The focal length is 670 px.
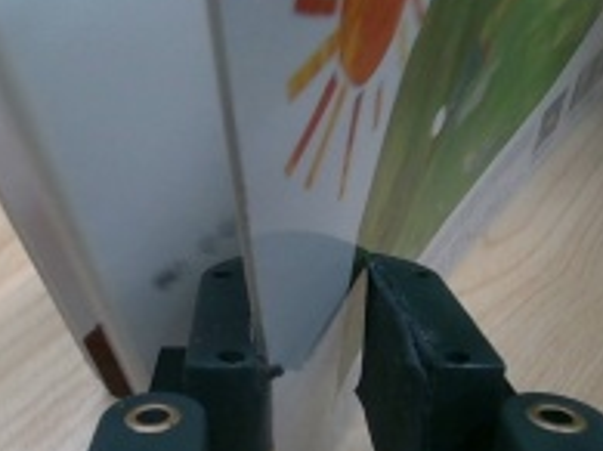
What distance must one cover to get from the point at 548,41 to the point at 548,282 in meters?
0.06

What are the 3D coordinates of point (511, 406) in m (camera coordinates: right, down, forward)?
(0.021, 0.018, 0.067)

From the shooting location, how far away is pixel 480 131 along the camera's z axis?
0.483 ft

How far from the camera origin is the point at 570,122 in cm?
20.5

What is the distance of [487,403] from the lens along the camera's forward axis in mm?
70

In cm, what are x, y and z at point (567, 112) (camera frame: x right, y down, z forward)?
(7.5, -3.1, 19.9)

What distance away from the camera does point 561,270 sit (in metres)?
0.17

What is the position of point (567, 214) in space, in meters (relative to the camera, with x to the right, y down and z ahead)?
(0.071, -0.003, 0.186)

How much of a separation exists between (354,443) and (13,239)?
0.389ft

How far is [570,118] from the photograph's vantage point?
20.4 cm

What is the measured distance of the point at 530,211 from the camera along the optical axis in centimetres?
18.7

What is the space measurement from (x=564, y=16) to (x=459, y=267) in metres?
0.06

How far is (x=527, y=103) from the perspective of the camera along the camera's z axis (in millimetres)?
167

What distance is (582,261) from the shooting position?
0.17 meters

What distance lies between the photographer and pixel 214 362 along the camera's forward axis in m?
0.07
